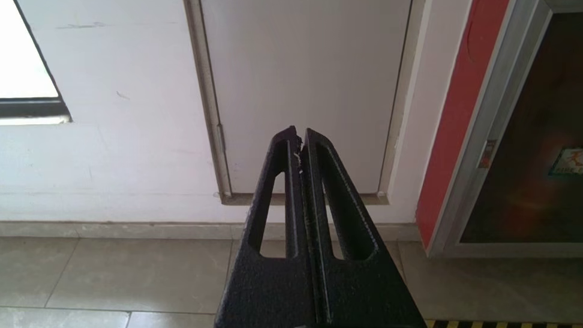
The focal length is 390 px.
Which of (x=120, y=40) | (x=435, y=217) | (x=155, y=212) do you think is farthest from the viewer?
(x=155, y=212)

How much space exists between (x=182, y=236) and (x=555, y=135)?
115.7cm

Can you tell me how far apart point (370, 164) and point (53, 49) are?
3.143 feet

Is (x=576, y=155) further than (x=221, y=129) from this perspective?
No

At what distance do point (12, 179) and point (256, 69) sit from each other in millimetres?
935

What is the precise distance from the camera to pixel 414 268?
1.327m

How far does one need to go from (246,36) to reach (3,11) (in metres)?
0.643

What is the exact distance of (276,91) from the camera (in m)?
1.074

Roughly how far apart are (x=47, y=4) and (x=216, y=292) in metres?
0.951

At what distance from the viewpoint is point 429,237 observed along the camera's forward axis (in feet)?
3.864

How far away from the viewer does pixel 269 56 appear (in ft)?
3.309

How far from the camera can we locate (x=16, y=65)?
105.6 cm

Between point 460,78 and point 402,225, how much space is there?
23.40 inches

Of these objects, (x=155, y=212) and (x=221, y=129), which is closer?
(x=221, y=129)

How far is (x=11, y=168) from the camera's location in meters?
1.223

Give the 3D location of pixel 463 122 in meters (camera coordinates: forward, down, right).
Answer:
(0.938, -0.099, 0.400)

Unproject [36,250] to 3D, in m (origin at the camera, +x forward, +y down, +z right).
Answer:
(1.381, 0.324, -0.948)

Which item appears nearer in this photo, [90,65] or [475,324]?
[90,65]

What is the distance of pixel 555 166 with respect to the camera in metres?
0.970

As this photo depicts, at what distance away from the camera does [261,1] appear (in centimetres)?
91.8

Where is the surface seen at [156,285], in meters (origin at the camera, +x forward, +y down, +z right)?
(1.283, 0.409, -0.455)

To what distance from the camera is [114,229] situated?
1392 millimetres

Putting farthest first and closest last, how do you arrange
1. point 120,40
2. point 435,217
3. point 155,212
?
point 155,212, point 435,217, point 120,40
